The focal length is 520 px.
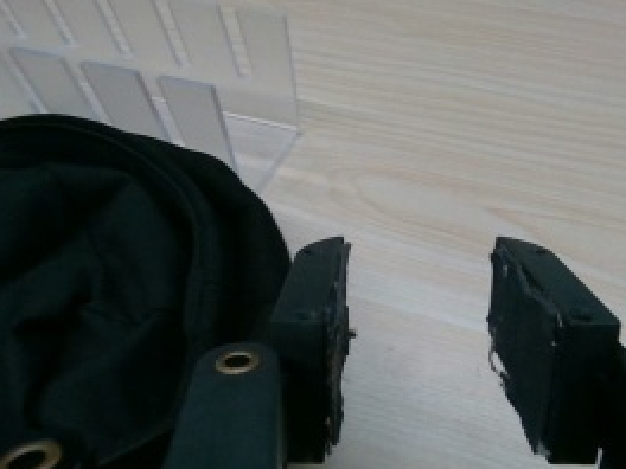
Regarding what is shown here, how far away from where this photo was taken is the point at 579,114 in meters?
0.29

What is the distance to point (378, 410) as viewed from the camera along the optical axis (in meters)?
0.18

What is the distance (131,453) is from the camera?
66mm

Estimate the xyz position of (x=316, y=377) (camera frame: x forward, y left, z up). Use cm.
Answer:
(7.5, -0.1, -2.1)

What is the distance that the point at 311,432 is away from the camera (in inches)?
3.05

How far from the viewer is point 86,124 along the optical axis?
0.21 m

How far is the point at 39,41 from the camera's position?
0.33 m

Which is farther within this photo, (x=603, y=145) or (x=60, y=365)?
(x=603, y=145)

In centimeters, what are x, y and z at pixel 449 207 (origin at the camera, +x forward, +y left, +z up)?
(24.9, -6.7, 1.3)

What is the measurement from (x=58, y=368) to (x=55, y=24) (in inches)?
9.47

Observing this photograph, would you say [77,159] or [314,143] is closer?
[77,159]

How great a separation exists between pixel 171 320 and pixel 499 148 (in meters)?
0.20

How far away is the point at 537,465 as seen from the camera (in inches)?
6.50

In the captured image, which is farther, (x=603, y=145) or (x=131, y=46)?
(x=131, y=46)

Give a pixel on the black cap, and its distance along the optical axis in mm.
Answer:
(27, 283), 169 mm

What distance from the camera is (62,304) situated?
0.535 feet

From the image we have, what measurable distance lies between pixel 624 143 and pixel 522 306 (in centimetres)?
24.2

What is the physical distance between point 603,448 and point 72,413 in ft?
0.42
